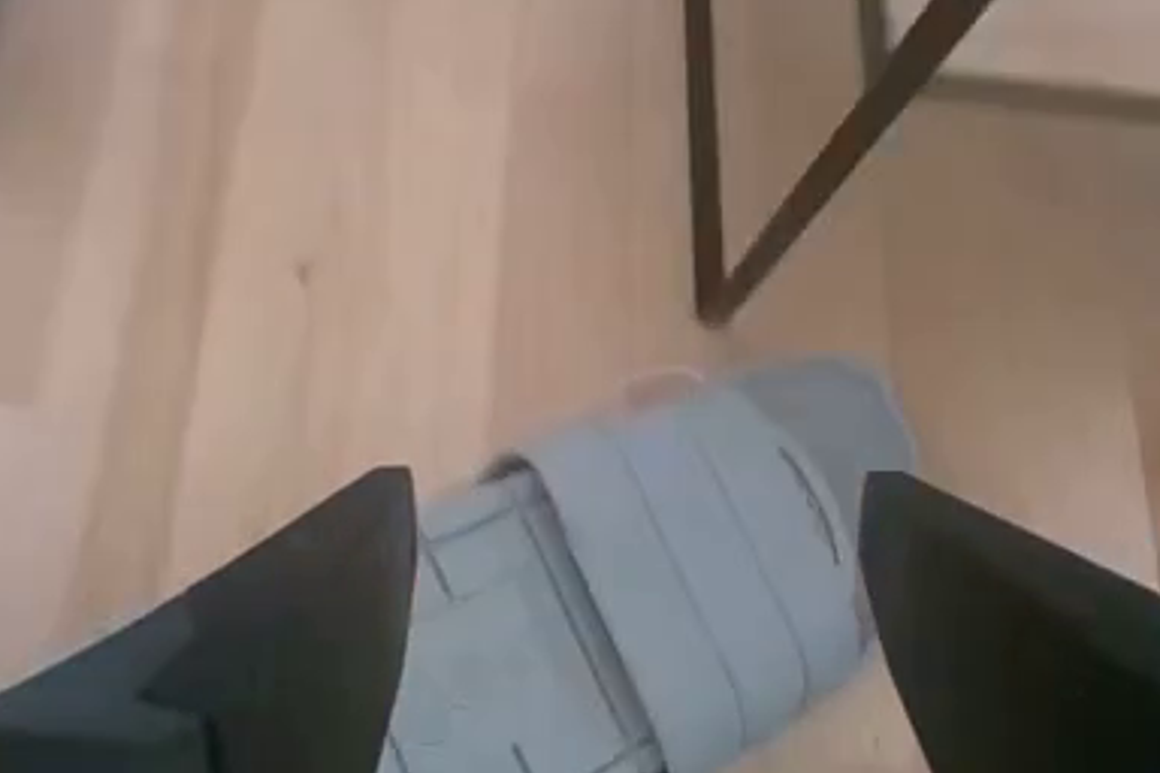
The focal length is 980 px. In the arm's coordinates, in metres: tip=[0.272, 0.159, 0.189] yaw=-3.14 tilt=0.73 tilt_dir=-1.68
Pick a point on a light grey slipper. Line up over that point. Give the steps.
Light grey slipper: pixel (638, 620)
Spot straight below the gripper: (548, 641)
Error right in the image ≈ 0.022 m
Error up in the image ≈ 0.005 m
Image right, in the arm's axes = (cos(yaw), sin(yaw)) = (cos(-3.14), sin(-3.14)) = (-1.000, -0.002)
Image up, in the arm's axes = (-sin(yaw), cos(yaw)) = (0.002, -1.000)
Move = error right × image right + error up × image up = 0.022 × (-1.000, -0.002) + 0.005 × (0.002, -1.000) = (-0.022, -0.005) m
Target = tip + move = (0.272, 0.159) + (-0.022, -0.005) = (0.250, 0.154) m
Distance to move = √((-0.022)² + (-0.005)²) = 0.023 m
Already lined up (within 0.02 m)? 0.023 ≥ 0.02, so no
